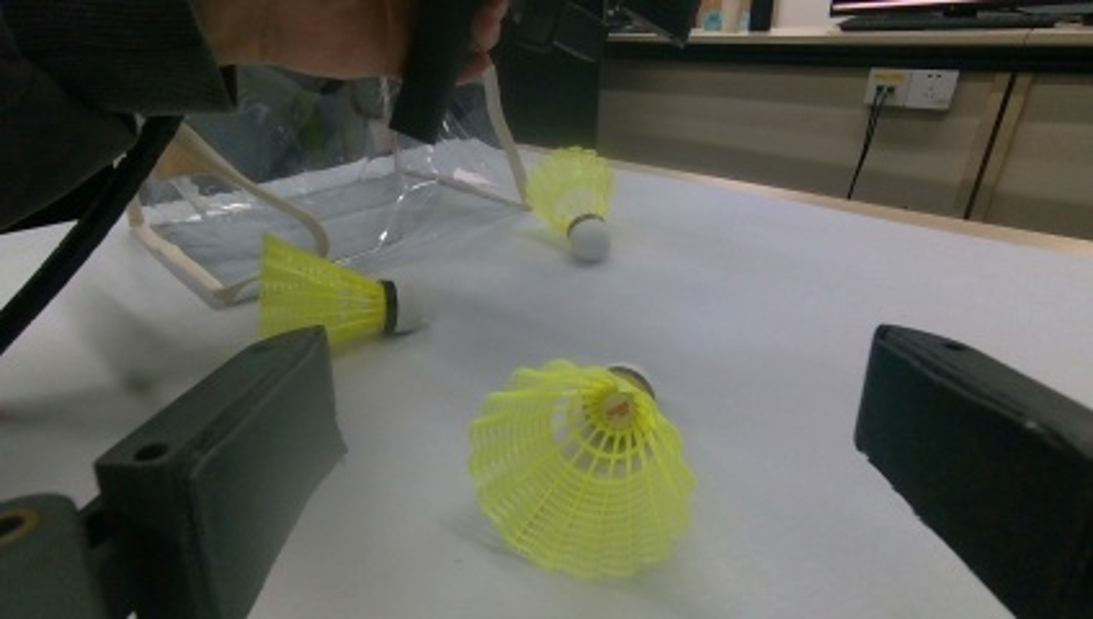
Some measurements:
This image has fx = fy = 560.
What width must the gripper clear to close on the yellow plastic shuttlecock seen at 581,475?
roughly 6.4 cm
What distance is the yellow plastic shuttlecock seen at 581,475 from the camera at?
The camera is 18.8 cm from the yellow plastic shuttlecock seen at 581,475.
